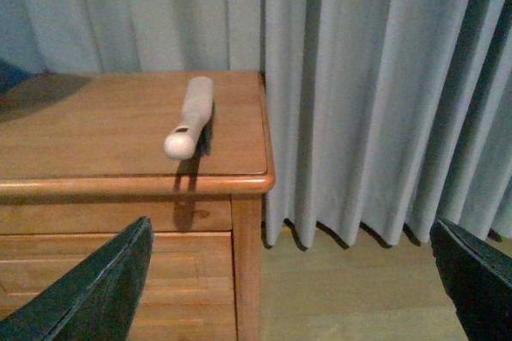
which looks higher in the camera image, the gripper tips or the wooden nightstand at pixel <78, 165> the wooden nightstand at pixel <78, 165>
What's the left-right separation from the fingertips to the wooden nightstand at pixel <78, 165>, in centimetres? 23.6 centimetres left
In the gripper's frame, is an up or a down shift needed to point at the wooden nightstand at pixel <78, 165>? down
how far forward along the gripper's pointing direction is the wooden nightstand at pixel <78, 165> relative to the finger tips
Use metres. about 0.282 metres
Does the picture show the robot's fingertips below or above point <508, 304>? above
